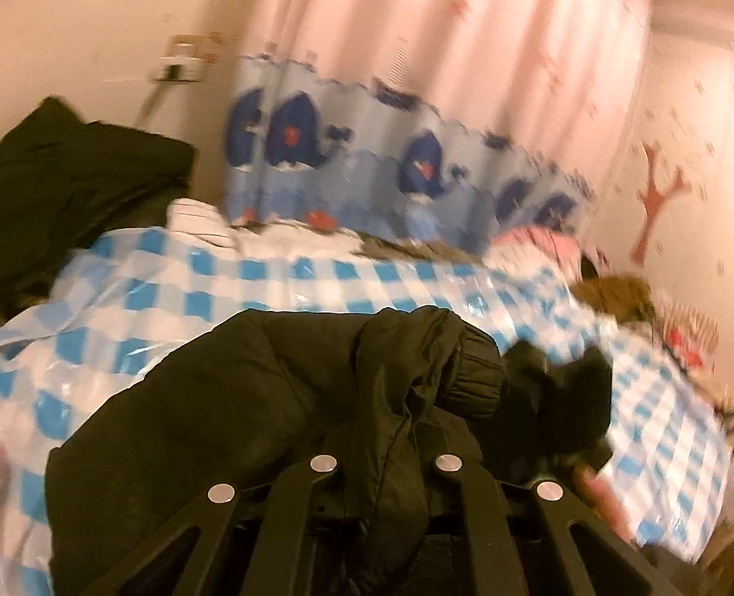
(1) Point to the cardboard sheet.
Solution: no cardboard sheet in this image
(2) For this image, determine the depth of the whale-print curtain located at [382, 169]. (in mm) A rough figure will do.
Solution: 966mm
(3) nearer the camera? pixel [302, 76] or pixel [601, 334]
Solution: pixel [302, 76]
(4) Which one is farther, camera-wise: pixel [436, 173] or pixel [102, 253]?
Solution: pixel [436, 173]
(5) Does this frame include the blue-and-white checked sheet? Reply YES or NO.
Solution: YES
